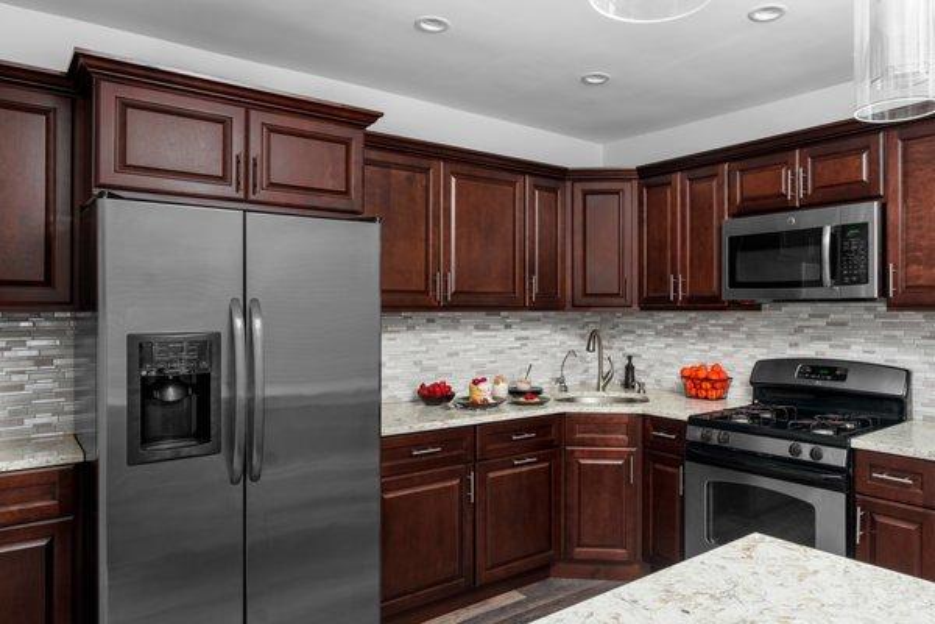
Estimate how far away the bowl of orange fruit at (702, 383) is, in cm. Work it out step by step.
Edge pixels: (680, 378), (731, 378)
Real size ≈ 28.9 cm
Size in pixels = 731 - 680 = 51 px
Focal length ≈ 660 px
Distance = focal length · real size / size in pixels = 660 · 28.9 / 51 = 374.0 cm
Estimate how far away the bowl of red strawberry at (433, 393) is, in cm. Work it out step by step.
Edge pixels: (417, 396), (454, 392)
Real size ≈ 19.6 cm
Size in pixels = √((454 - 417)² + (396 - 392)²) = 37 px
Distance = focal length · real size / size in pixels = 660 · 19.6 / 37 = 349.6 cm
